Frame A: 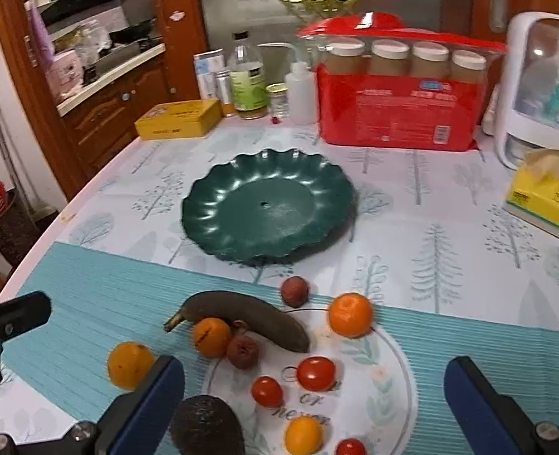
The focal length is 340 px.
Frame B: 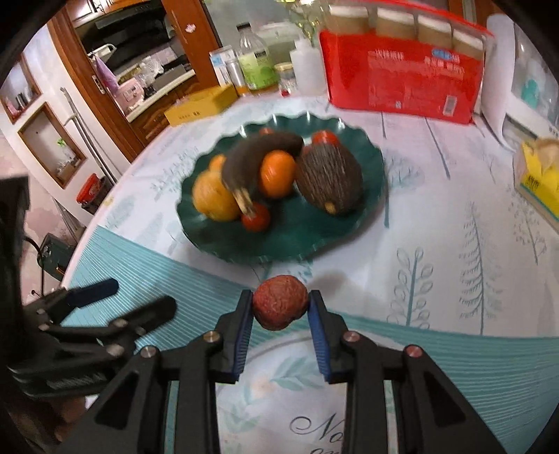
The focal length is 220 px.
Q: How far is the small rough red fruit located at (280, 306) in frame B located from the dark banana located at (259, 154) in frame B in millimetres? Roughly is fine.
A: 148 mm.
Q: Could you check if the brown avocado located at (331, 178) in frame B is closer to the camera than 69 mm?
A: No.
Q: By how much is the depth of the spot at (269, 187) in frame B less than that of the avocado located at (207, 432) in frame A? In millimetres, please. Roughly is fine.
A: 31 mm.
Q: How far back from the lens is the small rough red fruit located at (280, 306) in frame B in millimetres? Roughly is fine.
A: 103 mm.
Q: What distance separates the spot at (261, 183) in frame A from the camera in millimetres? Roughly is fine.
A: 519 mm.
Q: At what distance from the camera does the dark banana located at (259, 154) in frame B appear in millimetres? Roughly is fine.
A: 192 mm.
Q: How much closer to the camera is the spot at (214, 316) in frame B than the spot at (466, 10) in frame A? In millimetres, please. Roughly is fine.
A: 332 mm.
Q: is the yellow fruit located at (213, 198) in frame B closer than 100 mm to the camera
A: No.
